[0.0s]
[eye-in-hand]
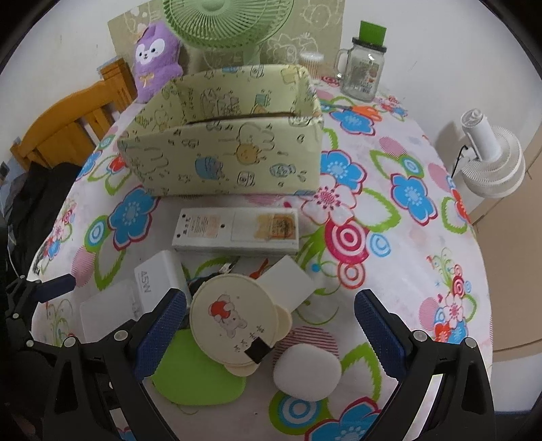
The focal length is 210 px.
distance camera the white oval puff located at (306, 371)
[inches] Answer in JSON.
{"estimate_in": 5.3}

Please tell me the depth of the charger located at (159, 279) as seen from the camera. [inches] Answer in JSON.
{"estimate_in": 6.3}

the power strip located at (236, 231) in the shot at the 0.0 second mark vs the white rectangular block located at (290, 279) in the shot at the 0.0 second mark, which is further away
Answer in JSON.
{"estimate": "power strip"}

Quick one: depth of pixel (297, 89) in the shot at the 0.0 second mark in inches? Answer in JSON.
{"estimate_in": 9.3}

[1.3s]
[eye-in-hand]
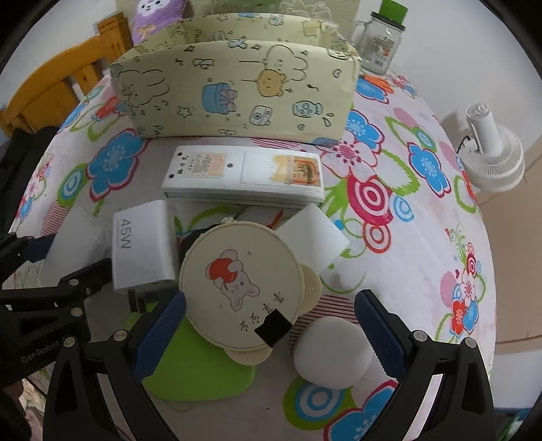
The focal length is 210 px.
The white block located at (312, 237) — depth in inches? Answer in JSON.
{"estimate_in": 5.1}

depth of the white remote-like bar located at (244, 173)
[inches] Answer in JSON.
{"estimate_in": 5.7}

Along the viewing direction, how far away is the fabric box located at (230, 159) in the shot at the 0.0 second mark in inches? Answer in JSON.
{"estimate_in": 7.0}

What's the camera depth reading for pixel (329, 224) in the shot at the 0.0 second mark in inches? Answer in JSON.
{"estimate_in": 8.4}

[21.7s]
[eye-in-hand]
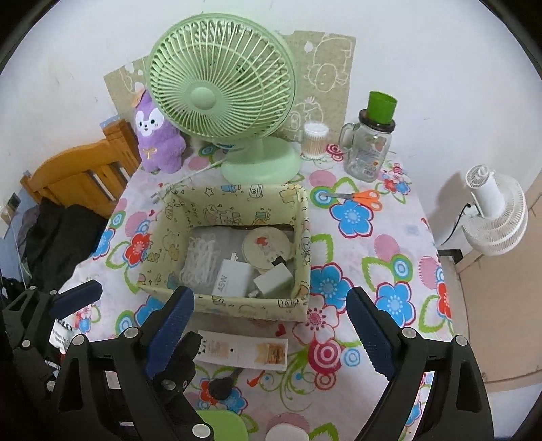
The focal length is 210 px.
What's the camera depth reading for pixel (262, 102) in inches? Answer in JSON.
{"estimate_in": 8.5}

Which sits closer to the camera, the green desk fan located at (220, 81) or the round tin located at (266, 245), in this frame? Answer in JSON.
{"estimate": "green desk fan"}

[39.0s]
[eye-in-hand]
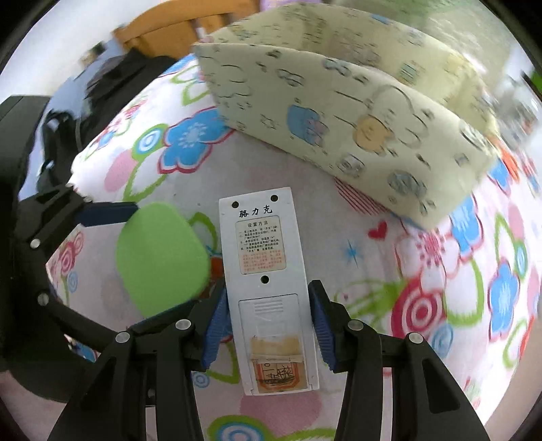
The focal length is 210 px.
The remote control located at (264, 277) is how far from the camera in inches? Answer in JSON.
{"estimate_in": 4.3}

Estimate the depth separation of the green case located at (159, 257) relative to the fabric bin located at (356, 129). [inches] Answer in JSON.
{"estimate_in": 1.6}

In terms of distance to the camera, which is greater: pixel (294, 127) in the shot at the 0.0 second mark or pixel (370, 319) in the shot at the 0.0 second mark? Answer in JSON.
{"estimate": "pixel (294, 127) in the shot at the 0.0 second mark"}

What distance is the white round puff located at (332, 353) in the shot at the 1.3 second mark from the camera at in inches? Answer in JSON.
{"estimate_in": 4.3}

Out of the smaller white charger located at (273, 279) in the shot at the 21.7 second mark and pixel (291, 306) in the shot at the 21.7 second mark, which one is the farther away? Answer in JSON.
{"estimate": "smaller white charger located at (273, 279) in the shot at the 21.7 second mark"}

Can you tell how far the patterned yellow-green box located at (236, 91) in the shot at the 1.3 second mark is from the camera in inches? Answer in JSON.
{"estimate_in": 5.1}

